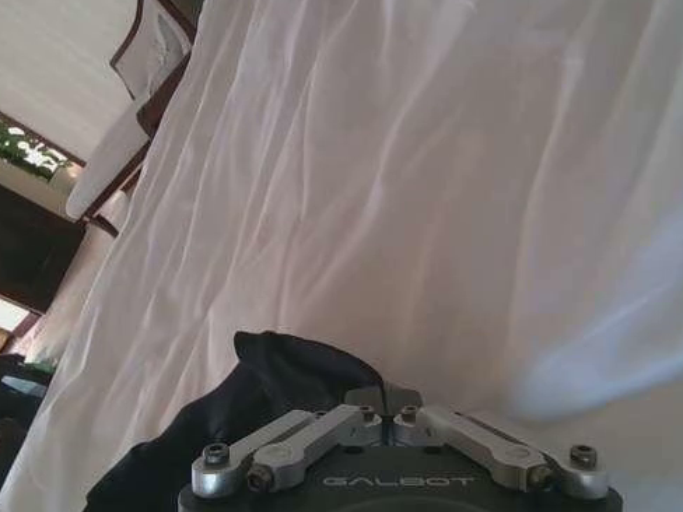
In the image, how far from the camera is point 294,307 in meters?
0.343

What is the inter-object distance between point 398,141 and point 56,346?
364.3cm

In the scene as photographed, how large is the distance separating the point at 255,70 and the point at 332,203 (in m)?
0.382

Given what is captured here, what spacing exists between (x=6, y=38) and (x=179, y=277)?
3.689 meters

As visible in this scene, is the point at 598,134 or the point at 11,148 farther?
the point at 11,148

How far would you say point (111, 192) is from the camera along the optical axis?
3.441m

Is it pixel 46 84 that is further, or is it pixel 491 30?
pixel 46 84

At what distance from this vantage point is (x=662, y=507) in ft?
0.522

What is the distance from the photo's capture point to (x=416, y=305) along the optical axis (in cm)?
27.2

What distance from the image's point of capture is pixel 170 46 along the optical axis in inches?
110.26

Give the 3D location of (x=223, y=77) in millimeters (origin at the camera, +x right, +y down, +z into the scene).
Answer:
(-181, -274, 850)

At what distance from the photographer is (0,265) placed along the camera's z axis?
4123 millimetres

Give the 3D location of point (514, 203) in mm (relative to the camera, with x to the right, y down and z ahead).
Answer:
(84, -25, 264)

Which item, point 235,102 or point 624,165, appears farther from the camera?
point 235,102

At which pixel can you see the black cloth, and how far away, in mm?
(153, 493), 345 mm

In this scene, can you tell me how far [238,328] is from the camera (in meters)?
0.400

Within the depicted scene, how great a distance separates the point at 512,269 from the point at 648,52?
0.402 feet

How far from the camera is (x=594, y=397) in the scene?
0.190m
